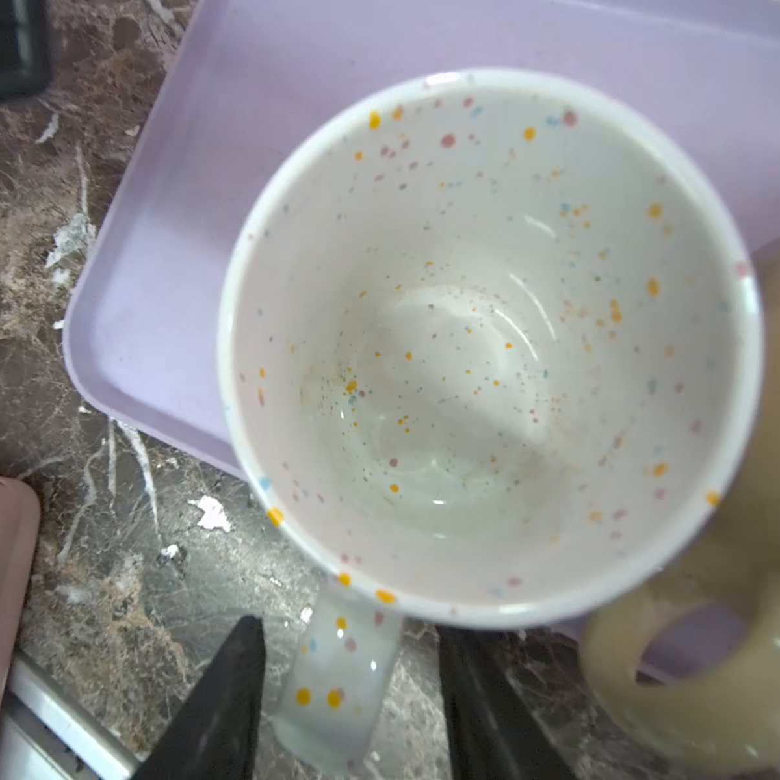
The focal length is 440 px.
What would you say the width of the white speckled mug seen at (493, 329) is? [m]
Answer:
0.084
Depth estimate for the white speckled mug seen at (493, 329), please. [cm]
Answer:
14.5
